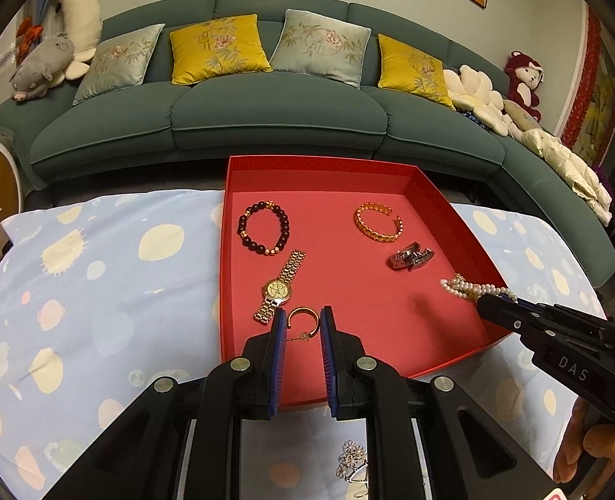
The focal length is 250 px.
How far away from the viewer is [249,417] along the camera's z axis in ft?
0.215

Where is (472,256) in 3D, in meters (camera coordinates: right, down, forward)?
(0.172, 0.006, 0.222)

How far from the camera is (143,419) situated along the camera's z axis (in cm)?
5.0

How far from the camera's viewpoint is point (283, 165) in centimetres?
27.1

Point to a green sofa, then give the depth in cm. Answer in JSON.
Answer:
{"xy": [280, 115], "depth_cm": 67.3}

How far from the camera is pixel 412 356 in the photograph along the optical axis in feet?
0.591

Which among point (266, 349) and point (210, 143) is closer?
point (266, 349)

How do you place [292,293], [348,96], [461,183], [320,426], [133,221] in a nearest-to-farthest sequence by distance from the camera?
[320,426] < [292,293] < [133,221] < [348,96] < [461,183]

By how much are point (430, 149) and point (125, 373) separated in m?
1.009

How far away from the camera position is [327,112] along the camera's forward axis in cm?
70.2

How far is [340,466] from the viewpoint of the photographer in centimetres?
11.8

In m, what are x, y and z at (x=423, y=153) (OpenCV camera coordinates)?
(0.430, -0.359, 0.821)

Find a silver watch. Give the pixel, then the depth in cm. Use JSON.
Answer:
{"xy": [411, 257], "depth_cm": 23.7}

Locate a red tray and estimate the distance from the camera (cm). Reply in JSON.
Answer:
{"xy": [467, 233], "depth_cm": 22.8}

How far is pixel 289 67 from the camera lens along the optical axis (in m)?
0.895

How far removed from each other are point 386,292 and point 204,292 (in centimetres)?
15.9

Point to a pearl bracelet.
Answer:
(473, 289)

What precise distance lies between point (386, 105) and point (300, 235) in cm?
80.9

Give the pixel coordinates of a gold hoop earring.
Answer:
(302, 315)

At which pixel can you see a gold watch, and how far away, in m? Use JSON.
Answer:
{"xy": [280, 291], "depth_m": 0.197}

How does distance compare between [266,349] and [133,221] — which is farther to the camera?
[133,221]

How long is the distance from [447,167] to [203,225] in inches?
39.69

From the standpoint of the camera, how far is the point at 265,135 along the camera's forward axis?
0.700 meters
